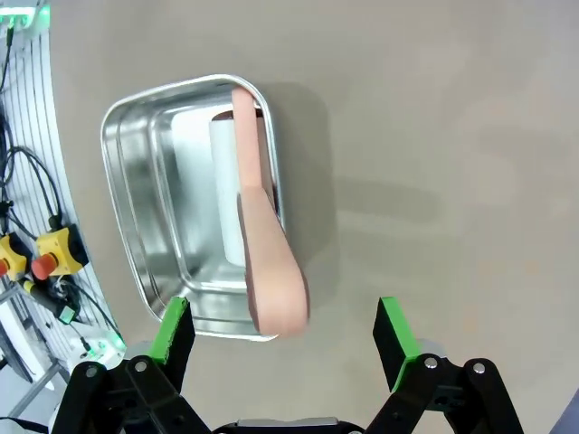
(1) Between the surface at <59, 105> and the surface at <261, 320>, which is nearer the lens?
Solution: surface at <261, 320>
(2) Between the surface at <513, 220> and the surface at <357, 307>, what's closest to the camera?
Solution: surface at <513, 220>
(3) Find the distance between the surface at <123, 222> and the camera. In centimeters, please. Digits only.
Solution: 22.5
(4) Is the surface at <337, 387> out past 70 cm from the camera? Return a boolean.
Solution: False
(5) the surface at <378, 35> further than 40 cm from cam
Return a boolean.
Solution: False
